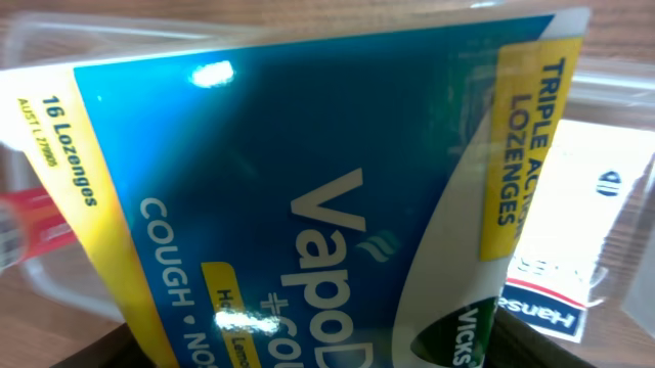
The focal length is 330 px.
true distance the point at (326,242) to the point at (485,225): 3 cm
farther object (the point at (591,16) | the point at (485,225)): The point at (591,16)
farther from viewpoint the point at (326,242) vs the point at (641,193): The point at (641,193)
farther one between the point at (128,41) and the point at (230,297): The point at (128,41)
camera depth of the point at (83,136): 5 cm
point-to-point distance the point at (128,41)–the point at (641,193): 35 cm
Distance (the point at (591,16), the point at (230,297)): 22 cm
